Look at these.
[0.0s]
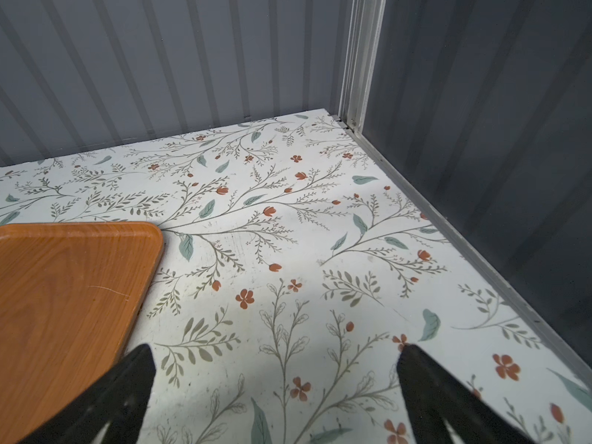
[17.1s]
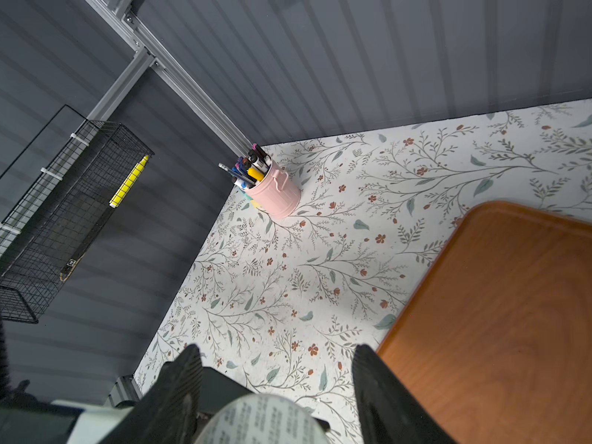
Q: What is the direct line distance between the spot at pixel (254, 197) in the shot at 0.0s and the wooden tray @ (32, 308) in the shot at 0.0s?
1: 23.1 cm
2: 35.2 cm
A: 1
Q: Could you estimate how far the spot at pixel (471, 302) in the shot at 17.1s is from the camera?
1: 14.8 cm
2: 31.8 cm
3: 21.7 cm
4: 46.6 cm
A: 2
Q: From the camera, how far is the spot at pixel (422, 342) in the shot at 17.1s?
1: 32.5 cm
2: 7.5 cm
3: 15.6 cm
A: 1
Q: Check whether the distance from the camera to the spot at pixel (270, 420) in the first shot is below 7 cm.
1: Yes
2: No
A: 2
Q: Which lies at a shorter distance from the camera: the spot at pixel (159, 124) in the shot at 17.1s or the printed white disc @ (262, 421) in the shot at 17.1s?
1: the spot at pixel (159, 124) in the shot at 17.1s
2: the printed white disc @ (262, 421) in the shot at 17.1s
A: 2
